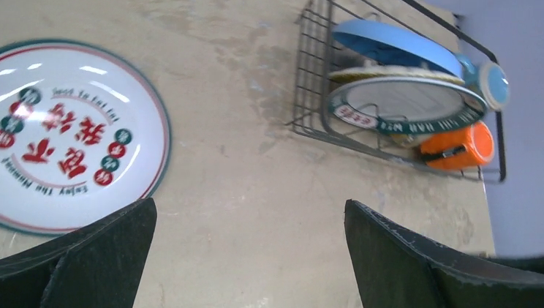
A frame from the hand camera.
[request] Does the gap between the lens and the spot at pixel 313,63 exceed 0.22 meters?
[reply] Yes.
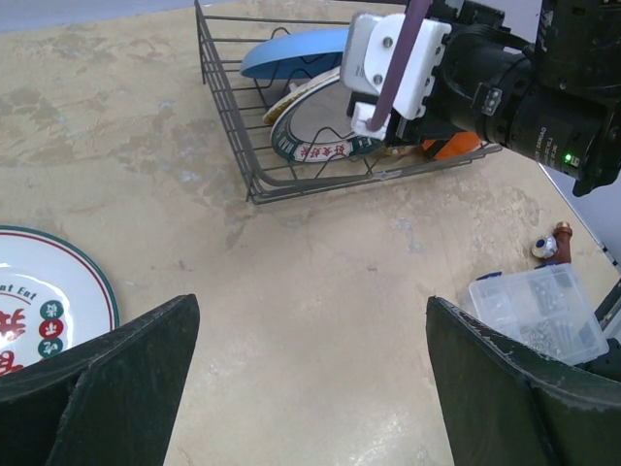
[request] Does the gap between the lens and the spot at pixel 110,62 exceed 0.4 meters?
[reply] Yes.
